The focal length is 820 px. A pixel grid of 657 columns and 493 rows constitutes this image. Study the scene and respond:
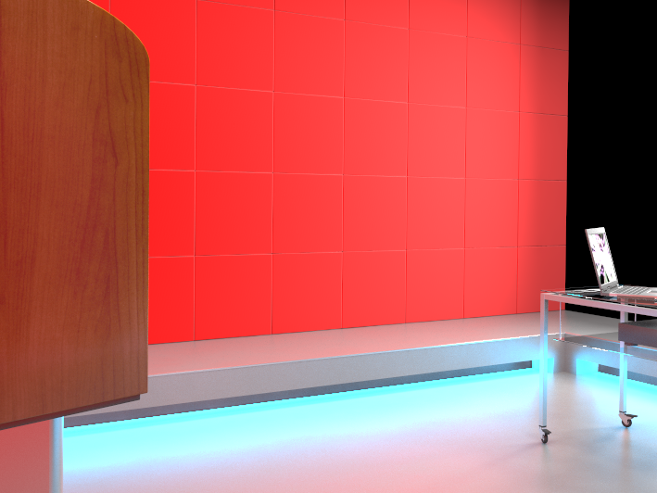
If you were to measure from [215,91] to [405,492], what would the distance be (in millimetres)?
2715

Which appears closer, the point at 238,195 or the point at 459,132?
the point at 238,195

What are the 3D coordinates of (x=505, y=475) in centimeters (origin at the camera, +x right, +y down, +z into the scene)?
(70, 91, 329)

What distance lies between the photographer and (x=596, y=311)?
238 inches

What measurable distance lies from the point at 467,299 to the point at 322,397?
5.60ft

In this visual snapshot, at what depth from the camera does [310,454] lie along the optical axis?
356 centimetres

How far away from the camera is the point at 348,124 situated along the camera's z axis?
5.31 m

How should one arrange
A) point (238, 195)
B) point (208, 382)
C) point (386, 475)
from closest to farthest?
point (386, 475) → point (208, 382) → point (238, 195)

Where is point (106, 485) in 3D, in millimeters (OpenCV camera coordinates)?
(-842, 903, 3185)

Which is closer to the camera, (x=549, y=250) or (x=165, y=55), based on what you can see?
(x=165, y=55)

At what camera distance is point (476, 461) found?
346 centimetres

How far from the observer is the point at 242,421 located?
161 inches

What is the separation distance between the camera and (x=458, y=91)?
18.8ft

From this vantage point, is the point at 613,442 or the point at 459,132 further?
the point at 459,132

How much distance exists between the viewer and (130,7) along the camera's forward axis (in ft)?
15.0

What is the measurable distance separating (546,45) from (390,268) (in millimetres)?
2144

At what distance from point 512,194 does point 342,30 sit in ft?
5.89

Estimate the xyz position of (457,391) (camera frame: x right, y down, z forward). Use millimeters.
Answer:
(737, 828, 4716)

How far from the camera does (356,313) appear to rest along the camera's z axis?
5413 mm

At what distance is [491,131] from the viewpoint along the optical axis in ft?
19.3

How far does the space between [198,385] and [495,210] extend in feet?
9.17

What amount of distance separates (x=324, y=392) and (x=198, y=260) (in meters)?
1.07

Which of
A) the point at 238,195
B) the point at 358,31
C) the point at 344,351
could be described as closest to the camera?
the point at 344,351
